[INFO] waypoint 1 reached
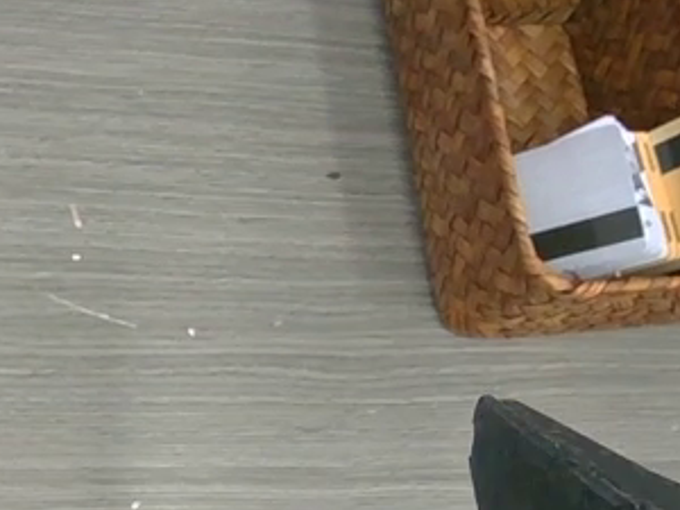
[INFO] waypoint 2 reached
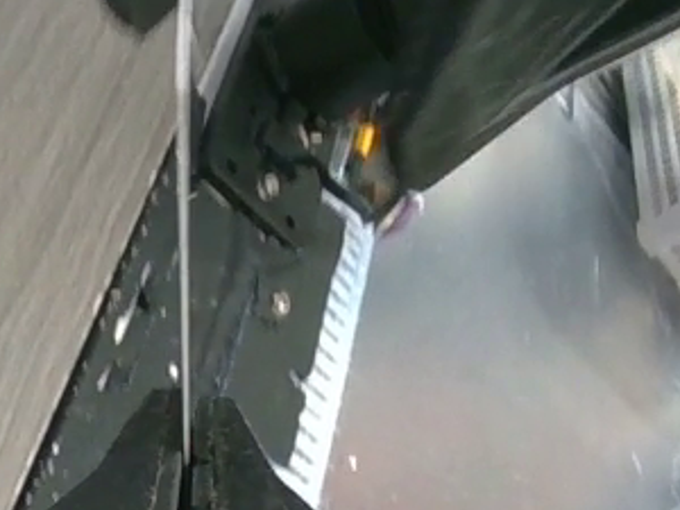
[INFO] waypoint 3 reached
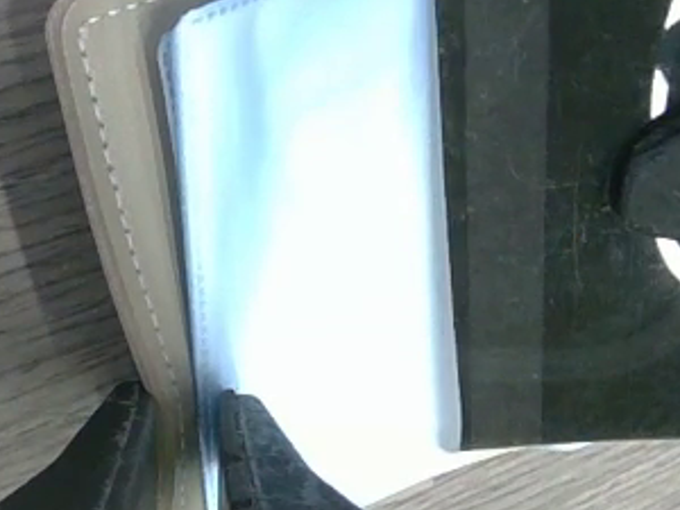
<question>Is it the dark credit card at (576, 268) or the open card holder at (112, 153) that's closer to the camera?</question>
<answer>The open card holder.</answer>
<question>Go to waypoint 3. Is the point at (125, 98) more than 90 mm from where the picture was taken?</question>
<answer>Yep.</answer>
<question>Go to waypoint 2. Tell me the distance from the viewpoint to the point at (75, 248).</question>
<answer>Approximately 363 mm.</answer>
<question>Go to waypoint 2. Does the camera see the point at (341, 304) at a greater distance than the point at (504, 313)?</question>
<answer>Nope.</answer>
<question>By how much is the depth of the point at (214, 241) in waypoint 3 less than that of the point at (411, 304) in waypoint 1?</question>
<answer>285 mm.</answer>
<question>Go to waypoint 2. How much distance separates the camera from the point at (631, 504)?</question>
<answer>Approximately 671 mm.</answer>
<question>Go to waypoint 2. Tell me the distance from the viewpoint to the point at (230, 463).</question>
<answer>Approximately 108 mm.</answer>
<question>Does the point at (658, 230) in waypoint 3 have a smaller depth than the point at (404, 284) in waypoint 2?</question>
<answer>Yep.</answer>
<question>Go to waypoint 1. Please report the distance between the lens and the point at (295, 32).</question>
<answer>Approximately 452 mm.</answer>
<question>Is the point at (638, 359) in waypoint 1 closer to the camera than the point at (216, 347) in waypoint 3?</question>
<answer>Nope.</answer>
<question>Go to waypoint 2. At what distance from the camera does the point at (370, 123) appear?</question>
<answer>Approximately 515 mm.</answer>
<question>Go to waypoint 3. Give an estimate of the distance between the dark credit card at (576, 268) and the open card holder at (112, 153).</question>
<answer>Approximately 84 mm.</answer>
